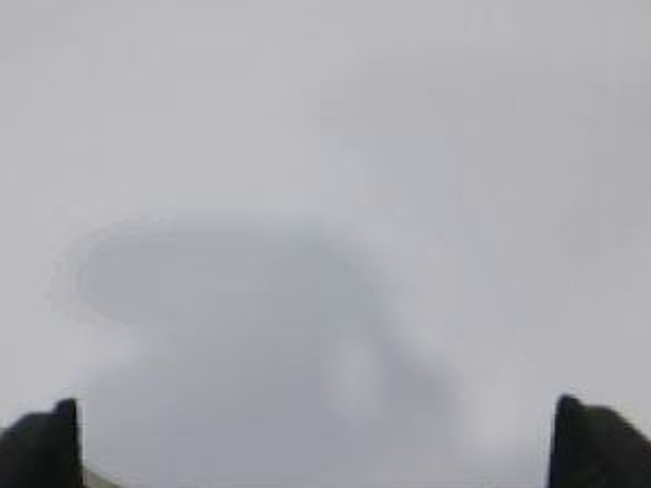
Relative to the camera, pixel x=403, y=460 sits at a depth of three hundred thirty-seven millimetres.
Of pixel x=464, y=462 and pixel x=218, y=52, the camera is closer to pixel x=464, y=462.
Pixel x=587, y=269 sits three hundred eighty-one millimetres from the camera.
The picture puts pixel x=157, y=399 at a depth of three hundred forty-six millimetres.
